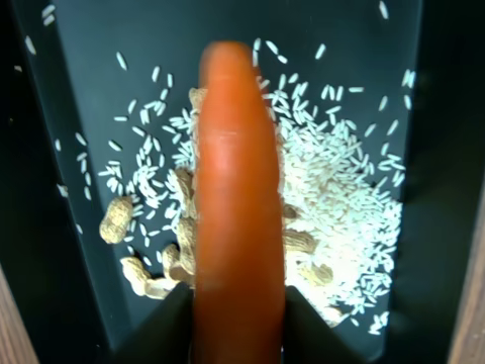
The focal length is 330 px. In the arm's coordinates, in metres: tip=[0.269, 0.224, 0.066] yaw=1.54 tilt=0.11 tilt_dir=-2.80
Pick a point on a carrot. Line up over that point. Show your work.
Carrot: pixel (239, 248)
Going straight down, the gripper lands at: (234, 299)
Offset right in the picture: about 0.001 m
Offset up in the picture: about 0.023 m
Picture right, in the arm's axes = (cos(yaw), sin(yaw)) = (cos(1.54), sin(1.54)) = (0.031, 1.000)
Picture up, in the arm's axes = (-sin(yaw), cos(yaw)) = (-1.000, 0.031)
Move = offset right * picture right + offset up * picture up = 0.001 * (0.031, 1.000) + 0.023 * (-1.000, 0.031) = (-0.023, 0.002) m
New position = tip + move = (0.269, 0.224) + (-0.023, 0.002) = (0.246, 0.226) m
Length of the move = sqrt((-0.023)^2 + 0.002^2) = 0.023 m
Lined up before the move (within 0.02 m)? 0.023 >= 0.02, so no
